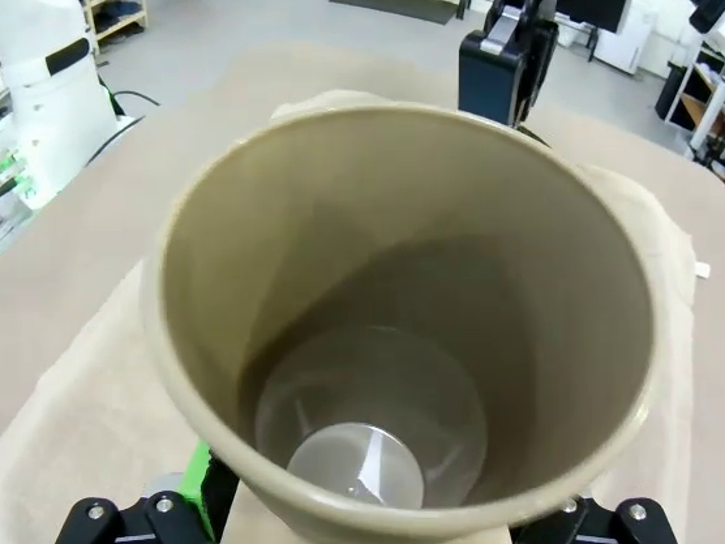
Figure out whether the cup at pixel (394, 333) or point (698, 371) is nearer the camera.
A: point (698, 371) B: the cup at pixel (394, 333)

B: the cup at pixel (394, 333)

Figure out whether point (614, 131) or point (80, 467) is nearer the camera.
A: point (614, 131) B: point (80, 467)

B: point (80, 467)

Figure out whether point (286, 210) or point (78, 274) is nearer the camera.
A: point (286, 210) B: point (78, 274)

A: point (286, 210)

Figure out whether point (420, 348) or point (476, 148) is nearer the camera.
A: point (476, 148) B: point (420, 348)

A: point (476, 148)

